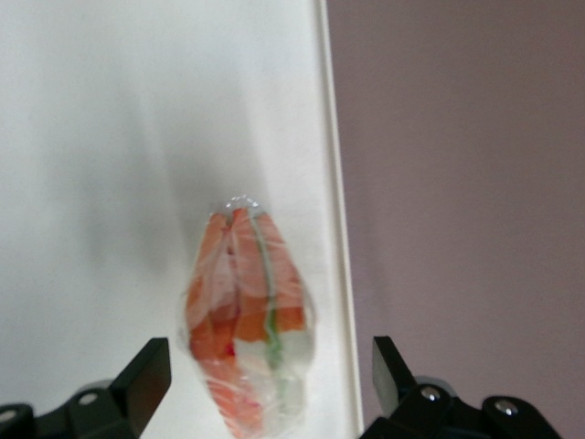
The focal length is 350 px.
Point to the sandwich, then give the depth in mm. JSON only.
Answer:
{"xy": [245, 320], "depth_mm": 154}

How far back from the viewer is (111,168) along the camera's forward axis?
22.3 centimetres

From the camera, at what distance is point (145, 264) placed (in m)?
0.226

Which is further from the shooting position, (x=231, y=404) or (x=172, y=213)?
(x=172, y=213)

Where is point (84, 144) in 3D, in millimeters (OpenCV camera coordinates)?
(-134, -48, 221)

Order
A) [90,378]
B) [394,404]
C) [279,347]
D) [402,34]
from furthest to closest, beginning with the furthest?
[402,34], [90,378], [279,347], [394,404]

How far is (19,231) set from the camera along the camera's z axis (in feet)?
0.711

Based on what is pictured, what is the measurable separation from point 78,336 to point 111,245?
0.061m

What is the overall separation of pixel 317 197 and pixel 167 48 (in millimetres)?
138

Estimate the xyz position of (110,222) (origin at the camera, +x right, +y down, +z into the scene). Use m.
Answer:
(-0.119, 0.002, 0.223)

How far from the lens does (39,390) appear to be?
219 mm

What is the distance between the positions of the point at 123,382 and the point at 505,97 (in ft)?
0.974

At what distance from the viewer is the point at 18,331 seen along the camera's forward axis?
0.217 m

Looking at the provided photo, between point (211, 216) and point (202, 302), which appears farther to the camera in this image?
point (211, 216)

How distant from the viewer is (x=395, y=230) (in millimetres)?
251

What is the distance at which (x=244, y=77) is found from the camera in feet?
0.770

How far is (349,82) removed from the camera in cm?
24.6

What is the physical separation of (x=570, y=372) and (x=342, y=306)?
19.1cm
